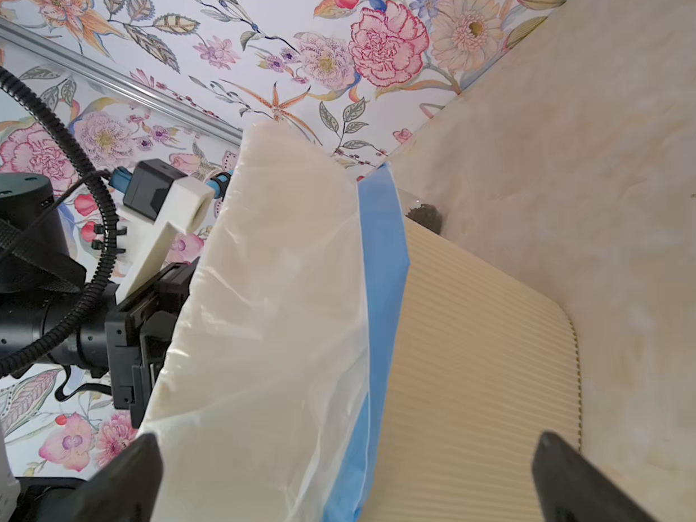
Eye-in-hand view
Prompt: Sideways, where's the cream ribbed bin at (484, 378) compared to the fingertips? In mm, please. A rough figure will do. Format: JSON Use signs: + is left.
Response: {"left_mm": -88}

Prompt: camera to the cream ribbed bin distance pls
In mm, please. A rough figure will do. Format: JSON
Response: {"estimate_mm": 246}

